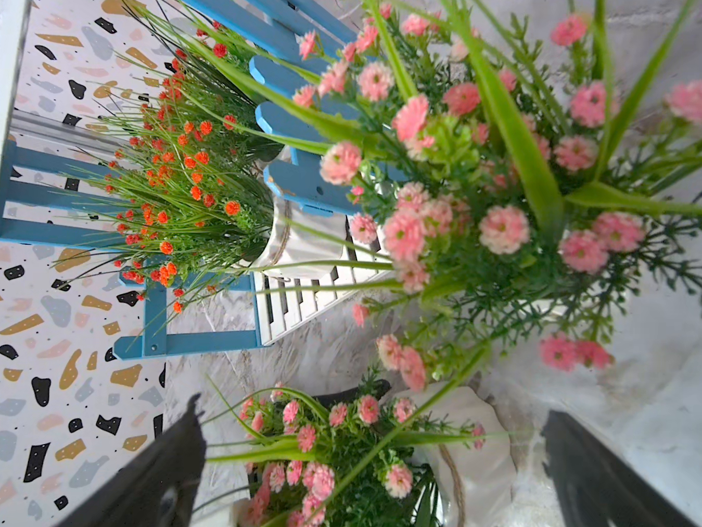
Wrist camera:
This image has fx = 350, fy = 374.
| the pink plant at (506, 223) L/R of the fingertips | right |
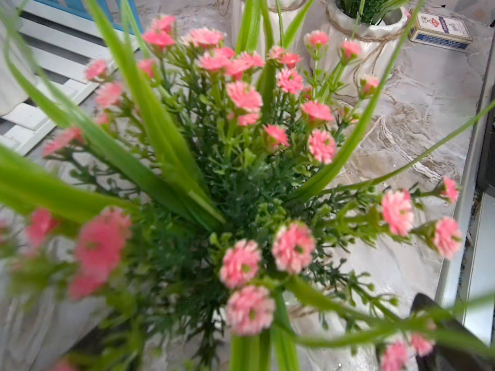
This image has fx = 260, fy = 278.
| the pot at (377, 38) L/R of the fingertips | right |
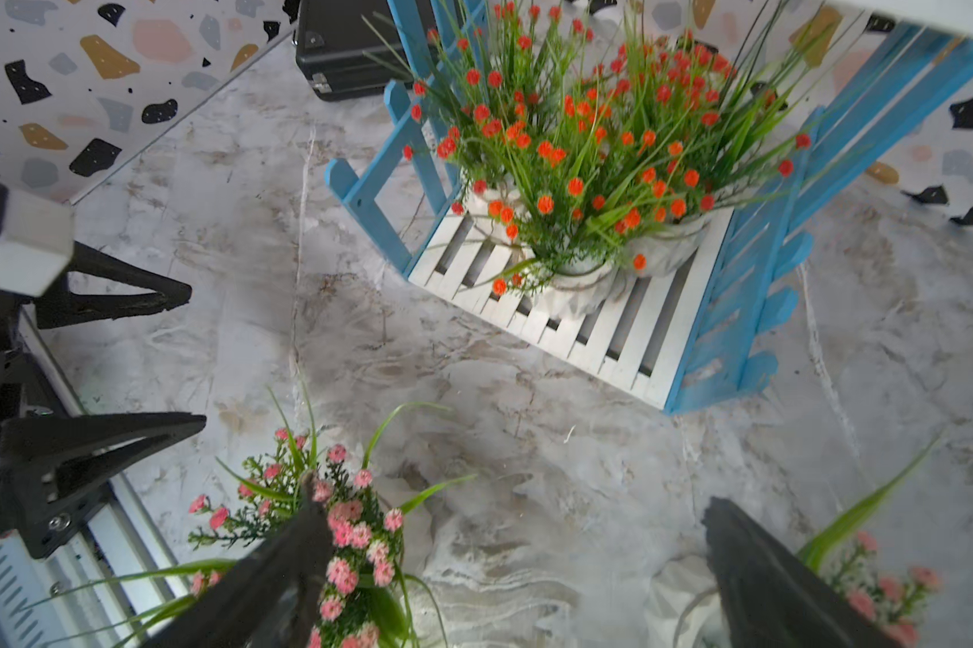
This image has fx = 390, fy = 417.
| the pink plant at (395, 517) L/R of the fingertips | left |
